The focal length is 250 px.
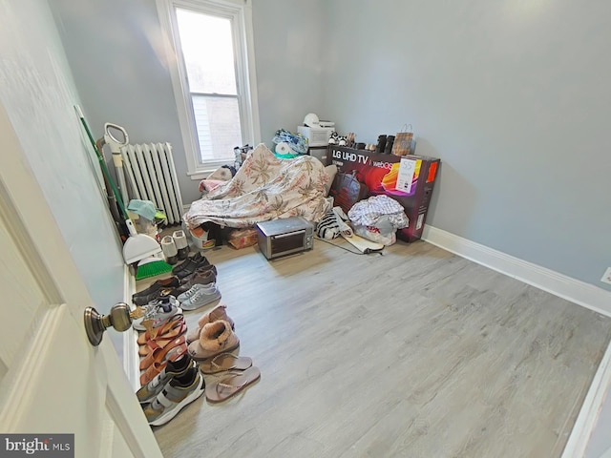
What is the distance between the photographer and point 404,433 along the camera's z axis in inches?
41.6

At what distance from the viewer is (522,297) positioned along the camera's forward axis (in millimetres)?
1814

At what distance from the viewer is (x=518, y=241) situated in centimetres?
199

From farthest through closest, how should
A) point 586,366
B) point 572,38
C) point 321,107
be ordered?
1. point 321,107
2. point 572,38
3. point 586,366

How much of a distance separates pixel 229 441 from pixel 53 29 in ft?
9.65

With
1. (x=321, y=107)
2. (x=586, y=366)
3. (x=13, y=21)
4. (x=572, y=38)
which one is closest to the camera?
(x=13, y=21)

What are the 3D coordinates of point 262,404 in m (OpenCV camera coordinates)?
(-0.20, 0.80, 1.15)

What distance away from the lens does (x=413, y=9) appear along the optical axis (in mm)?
2283

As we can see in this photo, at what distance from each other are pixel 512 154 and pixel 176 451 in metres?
2.71

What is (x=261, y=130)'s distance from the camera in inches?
132

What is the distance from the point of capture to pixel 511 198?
1.99 meters

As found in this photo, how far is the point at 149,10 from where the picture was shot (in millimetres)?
2389

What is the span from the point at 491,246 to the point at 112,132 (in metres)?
3.72

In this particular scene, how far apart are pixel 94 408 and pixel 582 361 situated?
211cm

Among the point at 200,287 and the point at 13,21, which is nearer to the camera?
the point at 13,21

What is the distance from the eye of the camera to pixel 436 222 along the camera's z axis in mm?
2520

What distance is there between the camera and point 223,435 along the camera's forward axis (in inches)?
41.1

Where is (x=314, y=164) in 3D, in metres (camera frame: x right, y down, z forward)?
(0.10, -0.69, 2.70)

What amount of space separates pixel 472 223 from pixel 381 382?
5.58 feet

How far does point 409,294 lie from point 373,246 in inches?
26.2

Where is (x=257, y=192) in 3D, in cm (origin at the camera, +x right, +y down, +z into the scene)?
(-50, -38, 259)

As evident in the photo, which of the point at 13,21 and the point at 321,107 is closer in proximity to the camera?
the point at 13,21

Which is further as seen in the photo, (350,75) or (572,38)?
(350,75)
